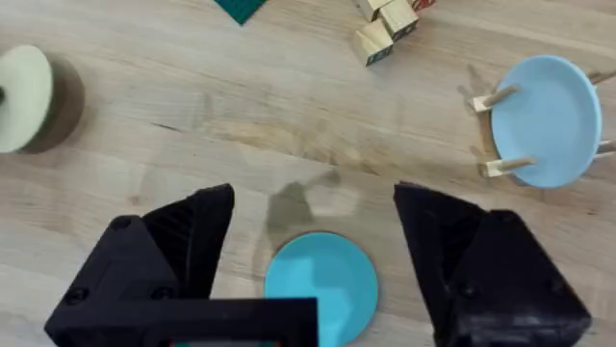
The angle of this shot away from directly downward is 4°.
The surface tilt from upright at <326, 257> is 89°.
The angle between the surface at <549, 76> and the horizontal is 84°.
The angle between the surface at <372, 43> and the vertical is 84°.
